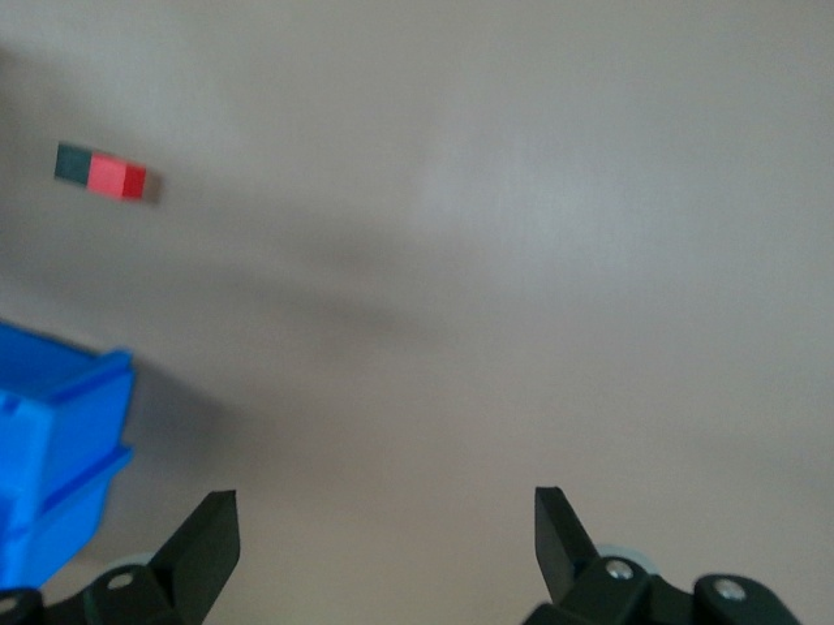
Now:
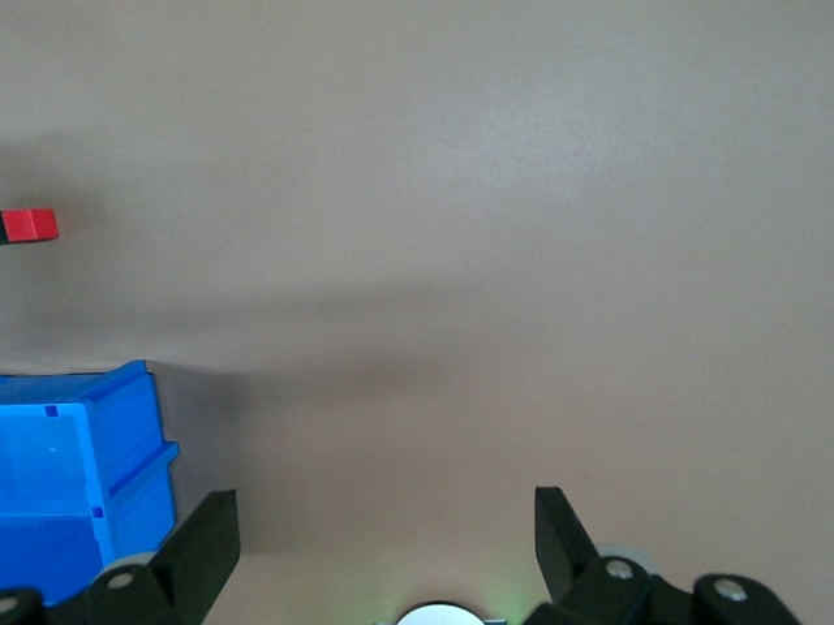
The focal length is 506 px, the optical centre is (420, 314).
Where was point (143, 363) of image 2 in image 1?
[129, 359]
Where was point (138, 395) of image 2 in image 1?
[111, 395]
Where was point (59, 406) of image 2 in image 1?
[23, 403]
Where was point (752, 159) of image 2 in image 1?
out of view
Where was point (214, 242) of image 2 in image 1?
[260, 266]
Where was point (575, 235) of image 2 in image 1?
[636, 409]
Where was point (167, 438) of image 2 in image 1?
[123, 441]
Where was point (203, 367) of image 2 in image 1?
[194, 387]
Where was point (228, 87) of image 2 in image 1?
[344, 114]
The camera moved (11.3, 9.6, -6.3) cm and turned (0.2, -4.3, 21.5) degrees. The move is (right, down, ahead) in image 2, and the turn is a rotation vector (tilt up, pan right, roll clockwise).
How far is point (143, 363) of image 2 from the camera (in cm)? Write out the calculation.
Match in image 1: (129, 359)
Lens distortion: small
Corrected for the turn = (129, 359) rotated by (-0.2, 4.3, -21.5) degrees = (212, 452)
Disparity in y = 452 - 363 = 89 px
Pixels from centre = 452 - 314 = 138 px
Depth = (focal length · move down - pixels from centre · move ahead) / disparity = (506 · 9.6 - 138 · (-6.3)) / 89 = (4857.6 - (-869.4)) / 89 = 5727 / 89 = 64.3 cm
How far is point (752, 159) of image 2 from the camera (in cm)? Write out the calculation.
Match in image 1: out of view, so can't triangulate
Estimated depth ≈ 54.9 cm
